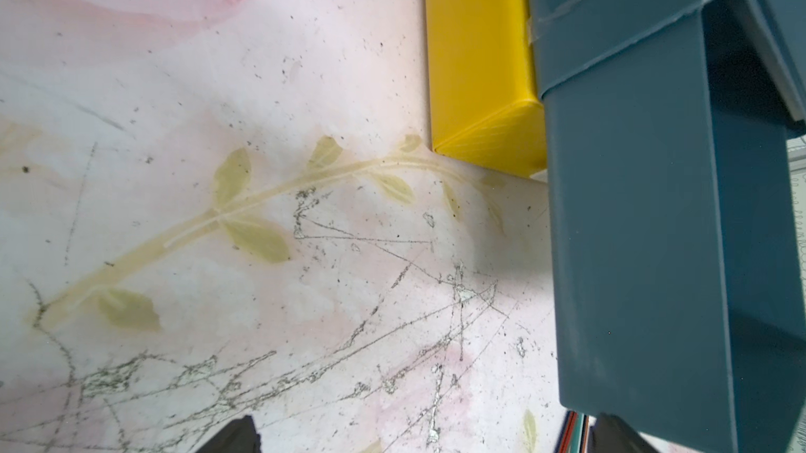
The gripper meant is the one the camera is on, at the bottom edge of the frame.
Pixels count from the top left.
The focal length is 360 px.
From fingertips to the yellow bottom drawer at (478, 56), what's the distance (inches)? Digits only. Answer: 6.8
